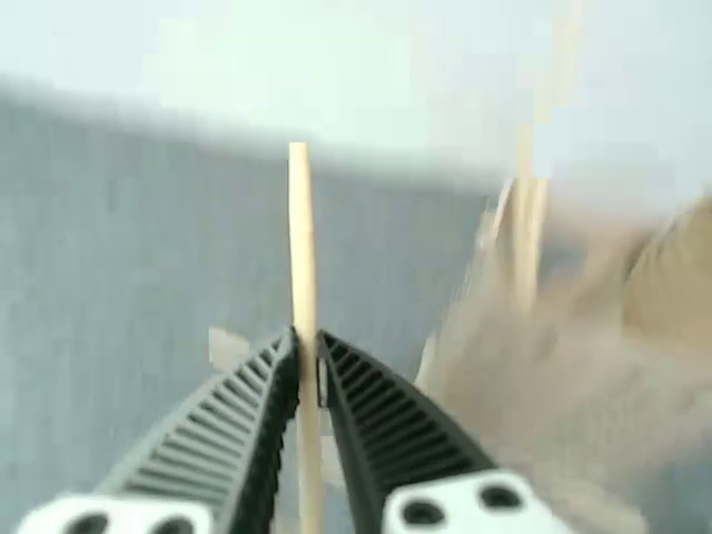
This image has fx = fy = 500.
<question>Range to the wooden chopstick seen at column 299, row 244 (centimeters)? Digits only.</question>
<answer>13.9</answer>
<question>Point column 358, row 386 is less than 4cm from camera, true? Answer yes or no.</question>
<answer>No</answer>
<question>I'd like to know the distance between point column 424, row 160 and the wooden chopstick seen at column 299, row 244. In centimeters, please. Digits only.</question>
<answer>26.1</answer>
